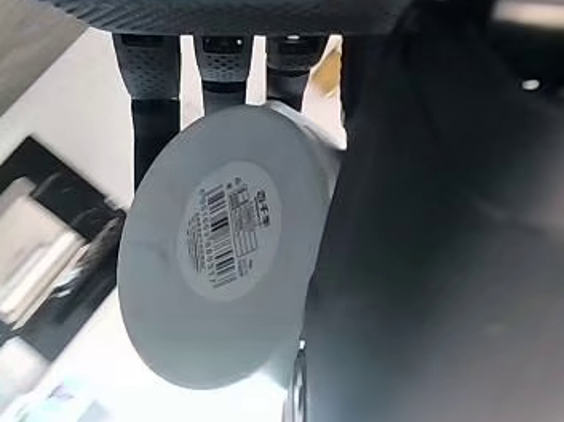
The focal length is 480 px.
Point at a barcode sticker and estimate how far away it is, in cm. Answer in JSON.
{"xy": [229, 232], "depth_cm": 11.1}
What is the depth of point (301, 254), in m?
0.096
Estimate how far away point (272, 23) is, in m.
0.074
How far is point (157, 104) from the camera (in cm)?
14.4
